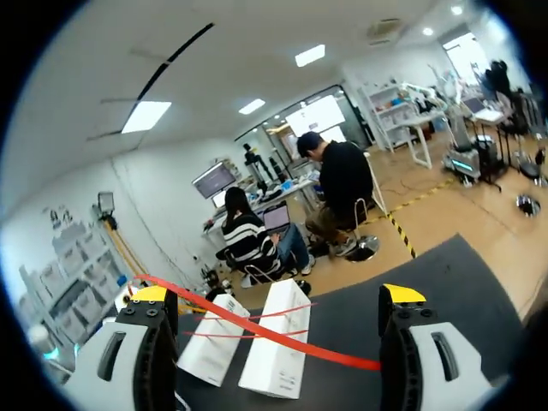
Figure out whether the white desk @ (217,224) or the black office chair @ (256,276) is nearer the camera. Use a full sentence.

Of the black office chair @ (256,276) and the white desk @ (217,224), the one in front from the camera's view is the black office chair.

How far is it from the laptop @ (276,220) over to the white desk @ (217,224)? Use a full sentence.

The actual distance between the laptop @ (276,220) and the white desk @ (217,224) is close to 95.0 cm.

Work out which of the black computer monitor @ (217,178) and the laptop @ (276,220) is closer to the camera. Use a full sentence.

Between the black computer monitor @ (217,178) and the laptop @ (276,220), the lens is nearest to the laptop.

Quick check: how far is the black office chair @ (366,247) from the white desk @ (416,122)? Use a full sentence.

The distance of the black office chair @ (366,247) from the white desk @ (416,122) is about 189.0 cm.

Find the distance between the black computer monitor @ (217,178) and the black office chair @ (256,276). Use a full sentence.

In the real scene, the black computer monitor @ (217,178) and the black office chair @ (256,276) are separated by 164.2 cm, point to point.

